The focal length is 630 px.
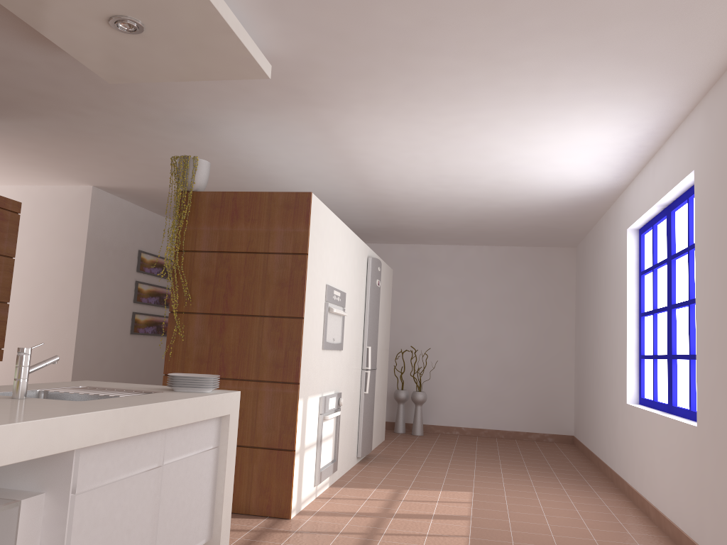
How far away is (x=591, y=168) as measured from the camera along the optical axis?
483cm

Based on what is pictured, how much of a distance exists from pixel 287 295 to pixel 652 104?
2.41 metres

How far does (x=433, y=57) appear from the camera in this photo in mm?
3154

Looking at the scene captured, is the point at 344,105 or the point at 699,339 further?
the point at 344,105

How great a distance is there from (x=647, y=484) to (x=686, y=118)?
8.10 feet

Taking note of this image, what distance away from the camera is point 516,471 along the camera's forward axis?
18.8ft

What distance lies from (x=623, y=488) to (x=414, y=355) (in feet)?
12.2

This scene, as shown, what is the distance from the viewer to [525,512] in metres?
4.24

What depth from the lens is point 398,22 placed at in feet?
9.31

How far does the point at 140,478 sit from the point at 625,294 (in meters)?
4.29

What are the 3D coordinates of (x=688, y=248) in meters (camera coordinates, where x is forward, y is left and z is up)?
(3.95, -2.04, 0.15)

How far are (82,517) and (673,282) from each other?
3.86 metres

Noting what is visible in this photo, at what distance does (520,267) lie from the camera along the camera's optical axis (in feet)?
27.3

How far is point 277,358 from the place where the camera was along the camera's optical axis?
3883 millimetres

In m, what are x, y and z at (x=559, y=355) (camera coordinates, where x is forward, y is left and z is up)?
(8.08, -2.51, -1.06)

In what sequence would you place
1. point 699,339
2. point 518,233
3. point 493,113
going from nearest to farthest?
1. point 699,339
2. point 493,113
3. point 518,233

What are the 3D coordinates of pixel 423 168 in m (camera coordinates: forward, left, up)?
(5.06, -0.48, 0.84)

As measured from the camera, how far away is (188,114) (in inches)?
163

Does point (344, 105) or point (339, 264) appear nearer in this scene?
point (344, 105)

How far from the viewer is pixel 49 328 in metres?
6.13

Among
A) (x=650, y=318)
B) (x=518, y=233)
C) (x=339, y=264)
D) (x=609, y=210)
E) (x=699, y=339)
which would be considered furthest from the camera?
(x=518, y=233)

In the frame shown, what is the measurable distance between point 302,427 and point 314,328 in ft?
2.10

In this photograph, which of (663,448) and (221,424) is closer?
(221,424)
